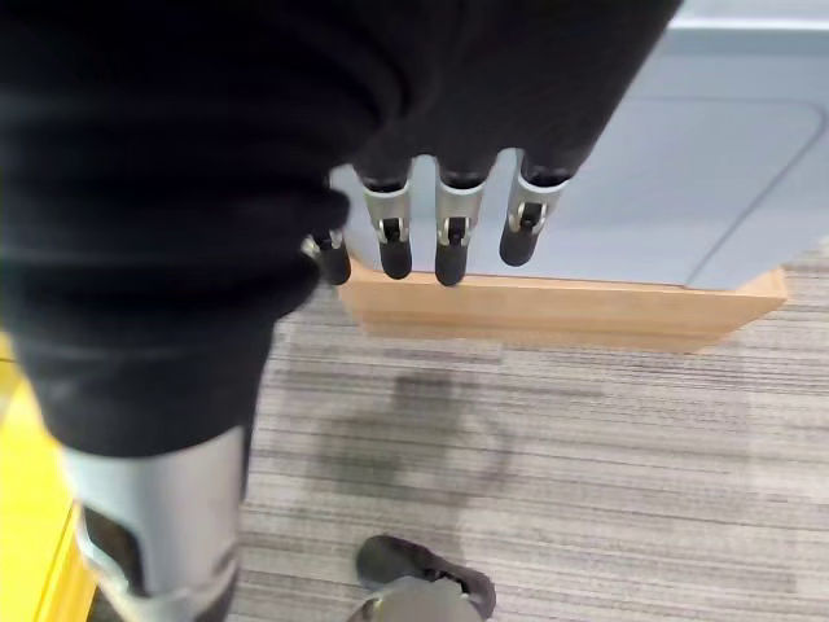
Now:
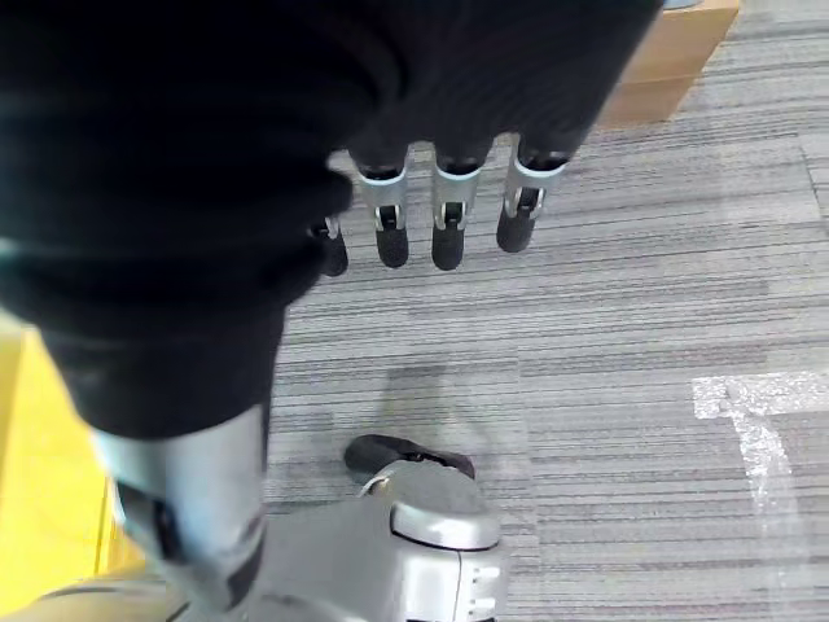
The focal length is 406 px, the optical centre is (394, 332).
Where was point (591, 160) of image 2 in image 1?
[606, 378]
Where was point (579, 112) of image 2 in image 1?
on the gripper
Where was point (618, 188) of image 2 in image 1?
[634, 418]
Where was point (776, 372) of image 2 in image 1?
out of view
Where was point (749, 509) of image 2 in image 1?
out of view
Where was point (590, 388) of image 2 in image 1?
out of view
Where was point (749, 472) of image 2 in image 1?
out of view
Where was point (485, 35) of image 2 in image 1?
on the gripper
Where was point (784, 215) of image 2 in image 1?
[819, 486]
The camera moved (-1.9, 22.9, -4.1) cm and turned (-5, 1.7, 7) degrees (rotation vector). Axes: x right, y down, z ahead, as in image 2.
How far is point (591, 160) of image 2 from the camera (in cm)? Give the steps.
Match in image 1: (606, 378)
Lens distortion: small
Without the rotation = (606, 378) rotated by (5, -1.7, -7) degrees = (592, 317)
Disparity in y = 317 - 160 = 157 px
Pixels from centre = 317 - 332 = -15 px
Depth = (focal length * move down - pixels from centre * move ahead) / disparity = (406 * 22.9 - (-15) * (-4.1)) / 157 = (9297.4 - 61.5) / 157 = 9235.9 / 157 = 58.8 cm
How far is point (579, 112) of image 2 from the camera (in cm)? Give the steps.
Match in image 1: it moves with the camera, so can't triangulate
Depth: about 9.2 cm
